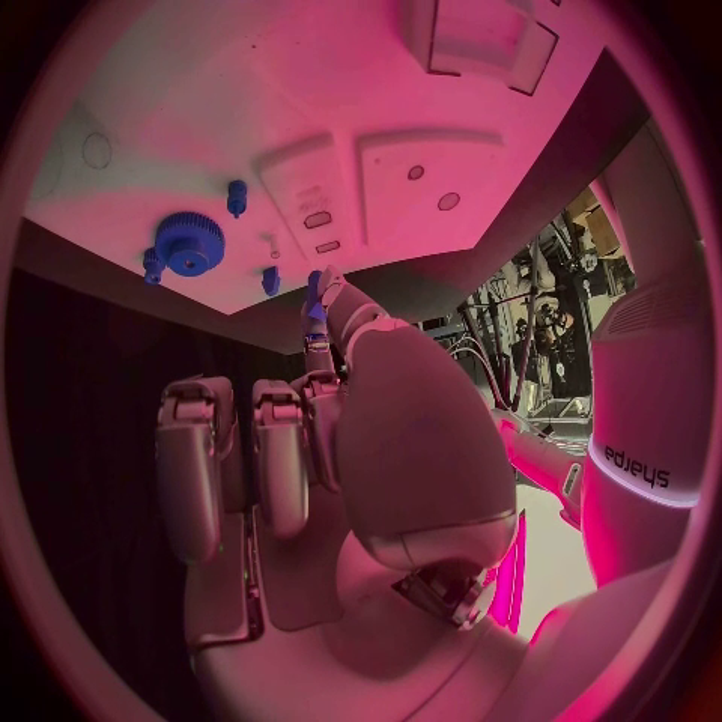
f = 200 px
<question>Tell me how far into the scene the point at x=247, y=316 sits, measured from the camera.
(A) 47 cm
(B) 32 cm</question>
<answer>(B) 32 cm</answer>
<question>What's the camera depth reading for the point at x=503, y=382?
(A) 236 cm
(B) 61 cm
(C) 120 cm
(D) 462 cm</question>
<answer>(B) 61 cm</answer>
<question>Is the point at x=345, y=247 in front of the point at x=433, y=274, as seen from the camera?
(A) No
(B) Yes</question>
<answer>(B) Yes</answer>
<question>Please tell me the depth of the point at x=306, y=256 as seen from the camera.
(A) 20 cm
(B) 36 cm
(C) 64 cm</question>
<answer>(A) 20 cm</answer>
